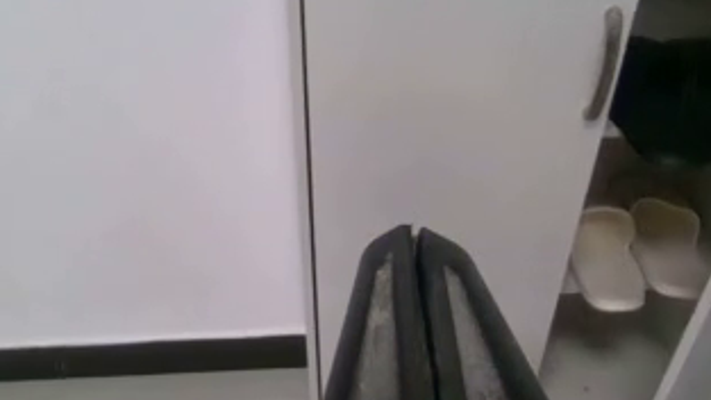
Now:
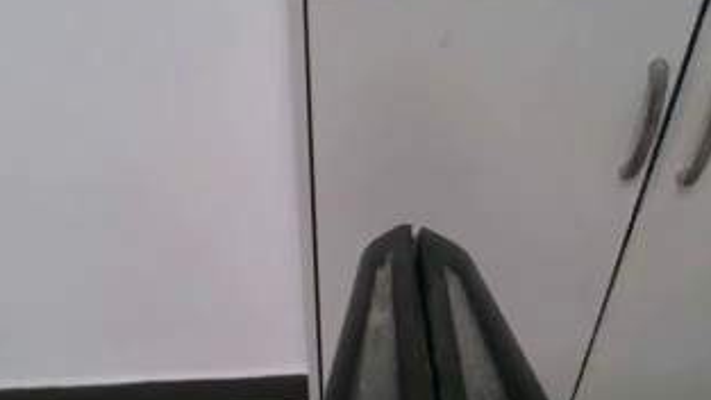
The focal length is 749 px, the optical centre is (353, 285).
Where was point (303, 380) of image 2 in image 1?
[301, 341]
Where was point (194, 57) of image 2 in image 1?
[199, 25]
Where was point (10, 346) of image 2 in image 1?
[24, 306]
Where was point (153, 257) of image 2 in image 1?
[160, 218]
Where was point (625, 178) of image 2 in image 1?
[589, 119]
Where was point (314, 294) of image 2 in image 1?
[309, 229]
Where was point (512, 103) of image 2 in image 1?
[484, 48]
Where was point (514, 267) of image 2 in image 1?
[491, 205]
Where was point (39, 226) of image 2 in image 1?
[54, 187]
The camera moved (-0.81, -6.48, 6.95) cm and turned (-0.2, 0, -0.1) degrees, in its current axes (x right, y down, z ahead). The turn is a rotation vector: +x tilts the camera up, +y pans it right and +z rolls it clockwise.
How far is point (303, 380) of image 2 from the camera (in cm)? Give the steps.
In image 1: (301, 341)
Lens distortion: small
Without the rotation = (301, 341) rotated by (0.2, 0, 0.1) degrees = (301, 338)
Disparity in y = 338 - 380 = -42 px
Pixels from centre = 338 - 285 = 53 px
Depth = (focal length · move down - pixels from centre · move ahead) / disparity = (749 · (-6.48) - 53 · 6.95) / (-42) = (-4853.52 - 368.35) / (-42) = -5221.87 / (-42) = 124.3 cm
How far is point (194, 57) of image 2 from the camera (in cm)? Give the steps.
In image 1: (199, 25)
Lens distortion: small
Without the rotation = (199, 25) rotated by (0.2, 0, 0.1) degrees = (199, 22)
Disparity in y = 22 - 57 = -35 px
Pixels from centre = 22 - 285 = -263 px
Depth = (focal length · move down - pixels from centre · move ahead) / disparity = (749 · (-6.48) - (-263) · 6.95) / (-35) = (-4853.52 - (-1827.85)) / (-35) = -3025.67 / (-35) = 86.4 cm
